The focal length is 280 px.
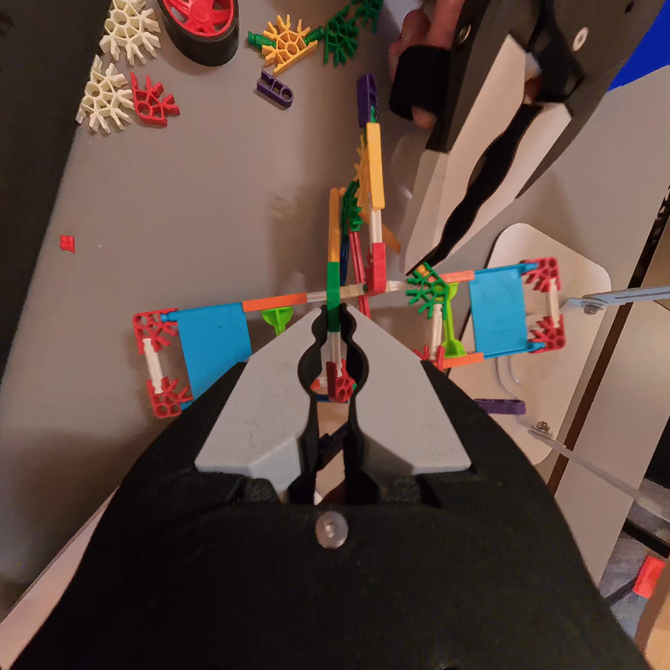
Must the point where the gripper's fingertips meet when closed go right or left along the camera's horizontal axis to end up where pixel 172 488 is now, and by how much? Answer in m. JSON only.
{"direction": "left", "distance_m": 0.035}

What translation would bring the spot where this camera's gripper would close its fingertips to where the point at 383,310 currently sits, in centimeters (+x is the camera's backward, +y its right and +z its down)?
(-8.6, 4.0, -0.6)

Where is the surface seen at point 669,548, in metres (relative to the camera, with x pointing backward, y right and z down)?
(-1.218, 1.449, 0.923)

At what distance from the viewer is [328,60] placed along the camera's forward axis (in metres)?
0.197

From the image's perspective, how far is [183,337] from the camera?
15.7 cm

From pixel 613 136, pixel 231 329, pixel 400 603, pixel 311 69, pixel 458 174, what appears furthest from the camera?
pixel 613 136

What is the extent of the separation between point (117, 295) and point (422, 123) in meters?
0.205

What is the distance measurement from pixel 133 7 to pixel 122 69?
3.2 cm

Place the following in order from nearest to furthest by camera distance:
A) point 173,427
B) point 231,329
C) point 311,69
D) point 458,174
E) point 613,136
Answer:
point 173,427
point 458,174
point 231,329
point 311,69
point 613,136

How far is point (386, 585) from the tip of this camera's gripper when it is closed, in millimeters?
122

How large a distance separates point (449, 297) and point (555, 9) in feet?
0.388

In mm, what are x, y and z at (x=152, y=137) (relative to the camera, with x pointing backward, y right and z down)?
(-175, -114, -123)

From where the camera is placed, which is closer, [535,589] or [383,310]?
[535,589]

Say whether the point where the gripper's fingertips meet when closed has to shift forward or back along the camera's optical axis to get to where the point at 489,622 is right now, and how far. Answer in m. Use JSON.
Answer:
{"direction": "back", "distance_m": 0.113}

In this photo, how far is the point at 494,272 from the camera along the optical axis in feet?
0.612

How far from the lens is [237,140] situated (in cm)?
18.9

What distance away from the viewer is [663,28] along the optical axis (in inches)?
6.78

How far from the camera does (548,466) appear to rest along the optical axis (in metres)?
0.326

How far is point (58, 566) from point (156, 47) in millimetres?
321

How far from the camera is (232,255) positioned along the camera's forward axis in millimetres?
199

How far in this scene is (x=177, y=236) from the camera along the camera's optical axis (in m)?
0.187

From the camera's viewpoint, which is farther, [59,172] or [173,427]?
[59,172]

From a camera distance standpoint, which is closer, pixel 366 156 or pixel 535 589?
pixel 535 589

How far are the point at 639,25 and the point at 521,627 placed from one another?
0.708 ft

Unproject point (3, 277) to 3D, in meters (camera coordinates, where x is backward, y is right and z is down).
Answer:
(-0.155, -0.183, -0.032)

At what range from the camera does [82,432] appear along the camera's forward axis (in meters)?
0.188

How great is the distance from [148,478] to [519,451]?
85 mm
